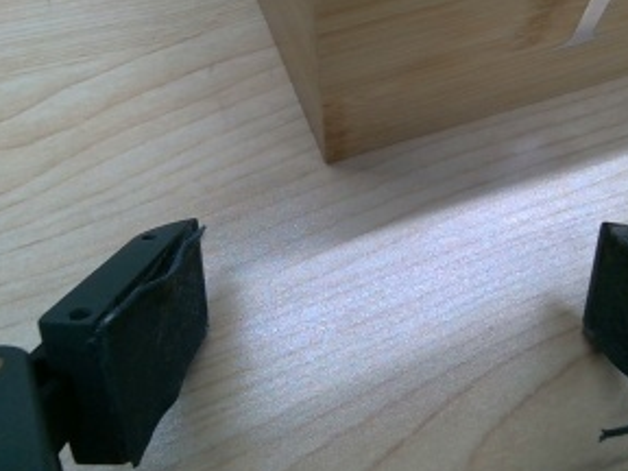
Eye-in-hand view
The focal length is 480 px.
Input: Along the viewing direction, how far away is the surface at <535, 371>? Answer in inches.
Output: ~3.6 inches
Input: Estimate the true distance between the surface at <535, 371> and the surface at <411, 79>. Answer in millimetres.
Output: ~66 millimetres
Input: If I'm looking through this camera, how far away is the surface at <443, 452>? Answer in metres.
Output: ~0.087 metres
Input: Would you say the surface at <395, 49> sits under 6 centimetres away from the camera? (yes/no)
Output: no
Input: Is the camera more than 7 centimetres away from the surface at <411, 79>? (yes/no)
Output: yes
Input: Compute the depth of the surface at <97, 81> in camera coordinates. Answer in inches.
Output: ~5.4 inches
